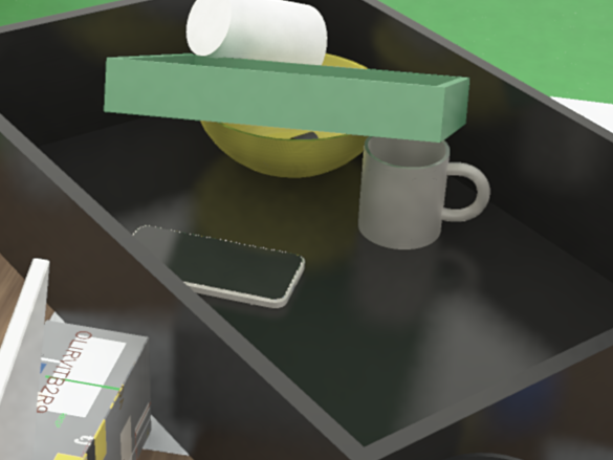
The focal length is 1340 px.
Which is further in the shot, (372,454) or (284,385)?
(284,385)

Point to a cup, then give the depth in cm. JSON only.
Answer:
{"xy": [256, 28], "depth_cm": 114.8}

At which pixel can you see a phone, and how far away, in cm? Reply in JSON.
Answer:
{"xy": [225, 266], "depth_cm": 105.2}

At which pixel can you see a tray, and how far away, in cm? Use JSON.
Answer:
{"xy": [288, 95], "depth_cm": 94.3}

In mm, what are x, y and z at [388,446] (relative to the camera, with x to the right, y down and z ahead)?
(44, 117, 722)

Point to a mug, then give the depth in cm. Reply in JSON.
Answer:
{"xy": [411, 193], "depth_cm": 107.0}

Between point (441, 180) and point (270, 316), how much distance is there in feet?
0.608

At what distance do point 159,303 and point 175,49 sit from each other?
17.94 inches

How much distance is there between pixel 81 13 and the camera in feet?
3.868

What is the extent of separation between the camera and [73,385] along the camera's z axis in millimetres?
817

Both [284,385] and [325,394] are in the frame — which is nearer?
[284,385]

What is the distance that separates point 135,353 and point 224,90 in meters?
0.212

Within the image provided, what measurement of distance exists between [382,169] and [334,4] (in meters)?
0.268

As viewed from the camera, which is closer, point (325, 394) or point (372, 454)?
point (372, 454)

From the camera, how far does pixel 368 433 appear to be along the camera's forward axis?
90.7cm

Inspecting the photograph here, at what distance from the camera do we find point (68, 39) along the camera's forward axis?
3.871 feet

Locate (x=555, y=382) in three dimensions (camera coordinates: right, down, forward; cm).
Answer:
(14.8, 9.1, 78.8)

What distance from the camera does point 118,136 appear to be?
4.056 feet

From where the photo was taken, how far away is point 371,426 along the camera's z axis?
2.992 feet

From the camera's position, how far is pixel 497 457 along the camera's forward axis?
75.5 centimetres

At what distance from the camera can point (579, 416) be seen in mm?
824
